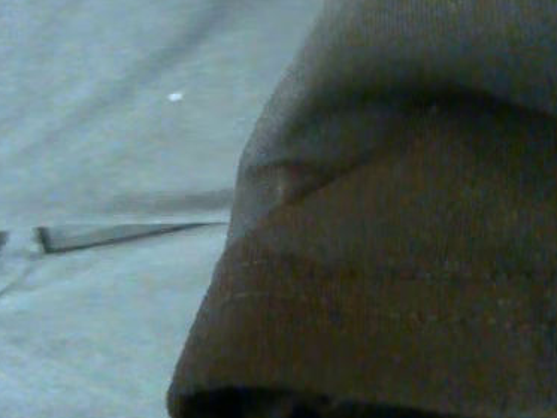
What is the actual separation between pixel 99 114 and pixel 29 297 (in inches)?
4.18

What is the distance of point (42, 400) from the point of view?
0.253 meters

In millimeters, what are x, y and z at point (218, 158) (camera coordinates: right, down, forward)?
(-23, -19, 182)

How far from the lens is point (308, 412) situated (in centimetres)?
7.2

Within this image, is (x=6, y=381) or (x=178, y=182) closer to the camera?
(x=178, y=182)

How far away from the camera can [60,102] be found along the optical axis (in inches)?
7.68

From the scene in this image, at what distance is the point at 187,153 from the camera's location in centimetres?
18.5

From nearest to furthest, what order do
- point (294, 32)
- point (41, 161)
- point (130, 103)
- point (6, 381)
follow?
point (294, 32)
point (130, 103)
point (41, 161)
point (6, 381)

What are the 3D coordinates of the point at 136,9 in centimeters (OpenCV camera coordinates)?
(-5.2, -7.3, 17.4)

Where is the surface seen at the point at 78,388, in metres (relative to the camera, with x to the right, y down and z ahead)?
(-0.103, 0.093, 0.242)

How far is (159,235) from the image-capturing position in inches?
7.87

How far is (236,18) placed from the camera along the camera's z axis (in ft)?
0.542

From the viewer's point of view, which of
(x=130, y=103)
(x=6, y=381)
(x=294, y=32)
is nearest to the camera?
(x=294, y=32)

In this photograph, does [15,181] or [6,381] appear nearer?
[15,181]

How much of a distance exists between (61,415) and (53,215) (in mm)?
117

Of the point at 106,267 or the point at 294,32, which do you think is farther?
the point at 106,267

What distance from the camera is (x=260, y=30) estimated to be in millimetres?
164

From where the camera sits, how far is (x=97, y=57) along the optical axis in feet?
0.605

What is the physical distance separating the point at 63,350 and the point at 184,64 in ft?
0.514

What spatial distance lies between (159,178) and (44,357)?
4.98 inches

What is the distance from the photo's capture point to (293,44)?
0.163 metres

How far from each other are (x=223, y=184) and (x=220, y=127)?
0.070 ft
